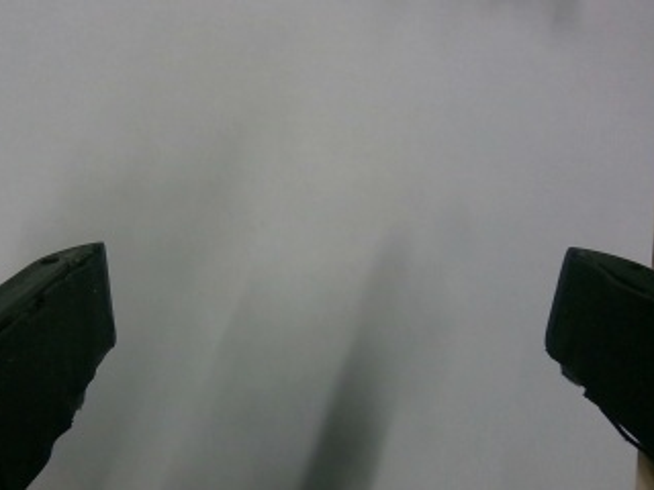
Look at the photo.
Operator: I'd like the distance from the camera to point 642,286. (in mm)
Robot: 75 millimetres
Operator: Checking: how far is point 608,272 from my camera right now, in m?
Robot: 0.080 metres
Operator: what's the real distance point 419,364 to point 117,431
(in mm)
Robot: 97 millimetres
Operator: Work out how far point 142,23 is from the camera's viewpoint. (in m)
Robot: 0.177 metres
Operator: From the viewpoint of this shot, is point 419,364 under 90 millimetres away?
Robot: No
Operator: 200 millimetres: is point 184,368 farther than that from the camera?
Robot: No
